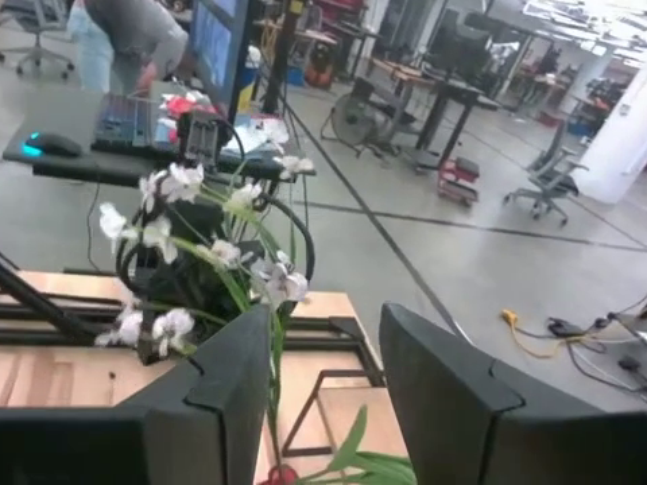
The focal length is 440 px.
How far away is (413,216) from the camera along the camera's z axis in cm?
378.8

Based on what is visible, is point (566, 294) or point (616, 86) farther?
point (616, 86)

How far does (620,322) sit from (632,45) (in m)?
3.386

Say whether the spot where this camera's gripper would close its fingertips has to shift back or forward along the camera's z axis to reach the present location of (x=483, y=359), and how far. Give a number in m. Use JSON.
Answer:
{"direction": "back", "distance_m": 0.032}

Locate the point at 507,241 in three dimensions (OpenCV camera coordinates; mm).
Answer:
(1579, -5, 3928)

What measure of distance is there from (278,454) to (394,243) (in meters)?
2.746

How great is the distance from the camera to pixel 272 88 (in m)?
1.473

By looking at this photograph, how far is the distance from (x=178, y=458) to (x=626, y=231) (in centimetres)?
613.4

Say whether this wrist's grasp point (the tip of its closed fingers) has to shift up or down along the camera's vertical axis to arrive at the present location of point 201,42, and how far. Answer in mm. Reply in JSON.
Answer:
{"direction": "up", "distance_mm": 606}

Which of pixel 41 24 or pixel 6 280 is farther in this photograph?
pixel 41 24

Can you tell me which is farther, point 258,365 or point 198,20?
point 198,20

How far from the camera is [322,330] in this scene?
0.876 metres

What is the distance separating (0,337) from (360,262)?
2415mm

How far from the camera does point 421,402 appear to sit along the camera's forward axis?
83mm

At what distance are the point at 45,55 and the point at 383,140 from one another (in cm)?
355.6

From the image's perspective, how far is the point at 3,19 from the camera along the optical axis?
473.7 centimetres

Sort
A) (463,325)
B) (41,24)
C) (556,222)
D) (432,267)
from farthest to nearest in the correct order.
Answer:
(556,222), (41,24), (432,267), (463,325)

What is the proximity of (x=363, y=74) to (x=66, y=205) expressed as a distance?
391.5cm

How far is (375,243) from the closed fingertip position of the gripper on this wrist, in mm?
3134

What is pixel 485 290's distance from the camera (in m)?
3.106

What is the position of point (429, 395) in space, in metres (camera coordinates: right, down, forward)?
(0.019, 0.027, 0.080)

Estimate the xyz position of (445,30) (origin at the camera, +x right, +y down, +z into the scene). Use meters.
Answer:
(1.219, -2.141, 4.525)

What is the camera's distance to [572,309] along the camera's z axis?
128.55 inches

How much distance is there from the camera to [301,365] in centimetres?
79.4

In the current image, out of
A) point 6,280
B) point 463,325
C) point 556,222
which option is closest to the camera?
point 6,280

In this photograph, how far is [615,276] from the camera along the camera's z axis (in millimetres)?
4017

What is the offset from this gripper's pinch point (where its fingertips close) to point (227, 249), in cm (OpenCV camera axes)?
(-9.3, -1.2, 30.3)
